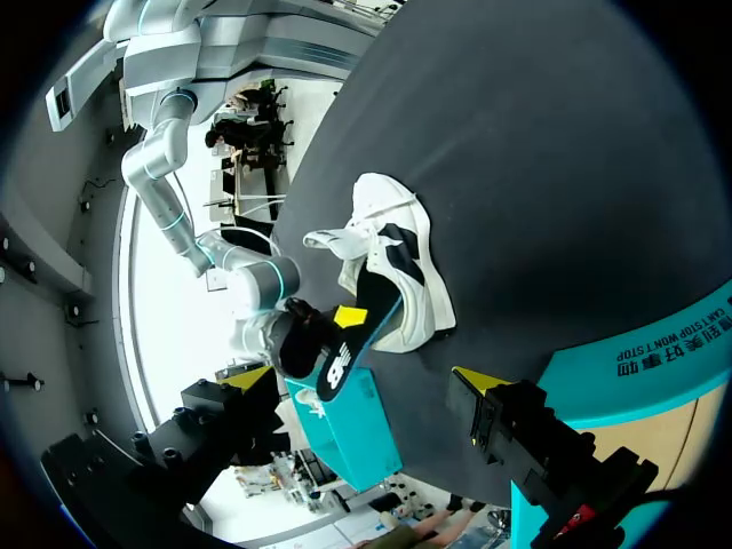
What depth does the camera see the spot at x=538, y=164 at (centimeters)? Round it.
19 cm

What's the camera's distance to the spot at x=342, y=132 (centimeters)? Round it.
49 cm

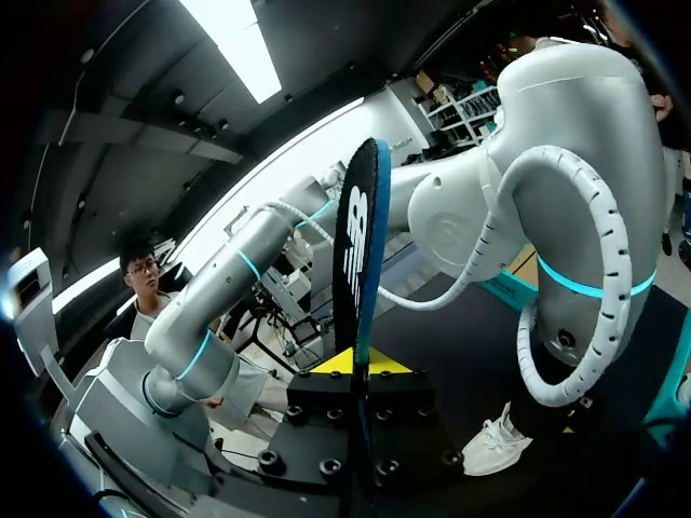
What depth does the camera see the spot at x=226, y=133 at (centimeters)? Round it.
316 cm

What's the camera's distance to the spot at x=311, y=125 (centimeters)? Round it.
389 cm

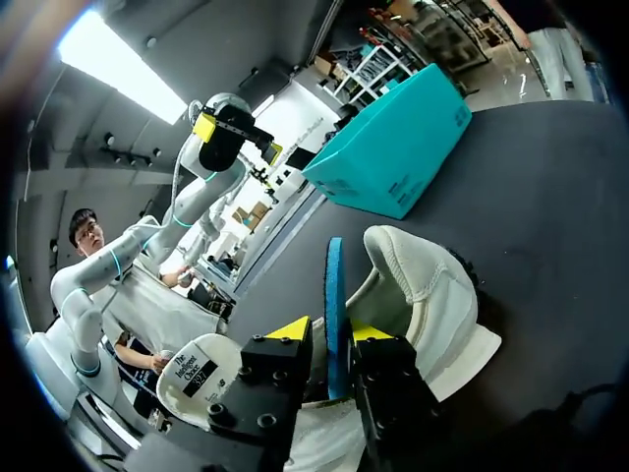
What depth does the camera see the spot at x=498, y=327 at (centimeters)? Round it.
11 cm

What's the camera's distance to the spot at x=430, y=190 (centimeters)? Round it.
29 cm

